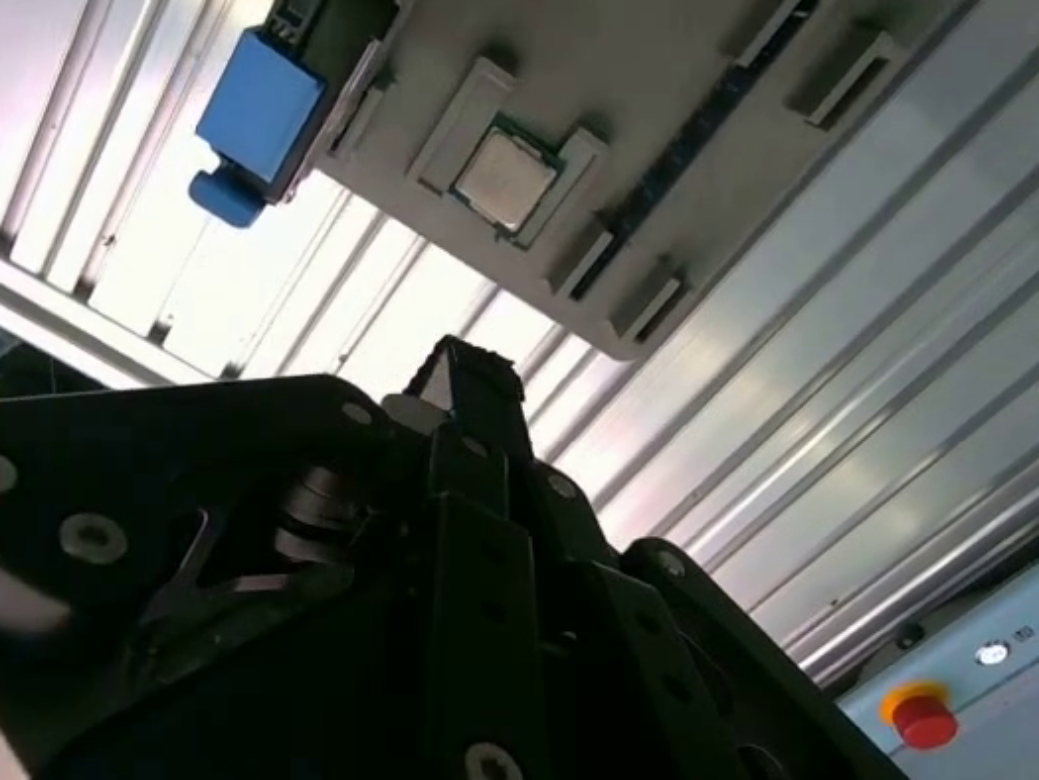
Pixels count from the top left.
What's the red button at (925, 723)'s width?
Somewhere near 2.8 cm.
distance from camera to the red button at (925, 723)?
About 41.3 cm.
